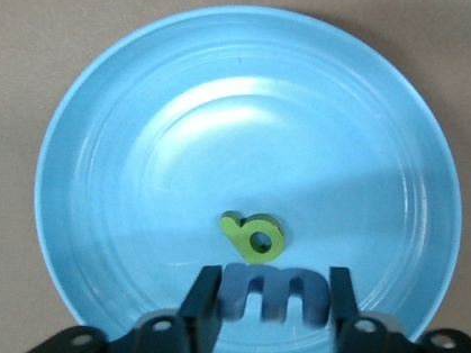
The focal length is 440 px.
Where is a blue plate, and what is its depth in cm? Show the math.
Pixel: (248, 109)
Edges: (37, 172), (455, 172)
Size in pixels = 455 - 37 = 418 px
True size ≈ 19.1 cm
Depth = focal length × true size / size in pixels = 440 × 19.1 / 418 = 20.1 cm
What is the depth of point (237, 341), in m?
0.23
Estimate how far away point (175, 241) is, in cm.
22.8
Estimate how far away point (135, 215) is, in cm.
22.4
